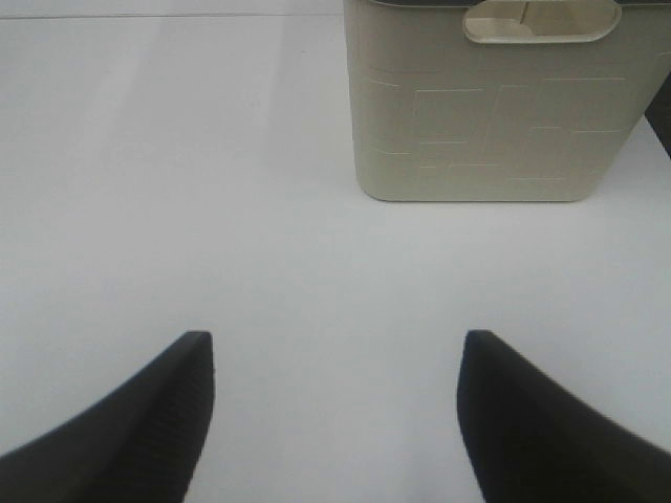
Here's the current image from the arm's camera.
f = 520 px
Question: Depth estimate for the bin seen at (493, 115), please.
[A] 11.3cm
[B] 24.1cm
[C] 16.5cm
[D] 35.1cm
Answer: D

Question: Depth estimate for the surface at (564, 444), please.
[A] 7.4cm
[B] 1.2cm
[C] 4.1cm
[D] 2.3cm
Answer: A

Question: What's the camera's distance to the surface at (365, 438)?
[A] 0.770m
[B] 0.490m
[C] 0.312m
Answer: C

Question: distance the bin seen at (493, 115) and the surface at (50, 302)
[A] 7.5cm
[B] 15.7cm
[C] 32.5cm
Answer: C

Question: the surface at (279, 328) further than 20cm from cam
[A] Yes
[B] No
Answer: A

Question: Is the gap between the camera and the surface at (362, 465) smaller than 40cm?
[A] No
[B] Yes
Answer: B

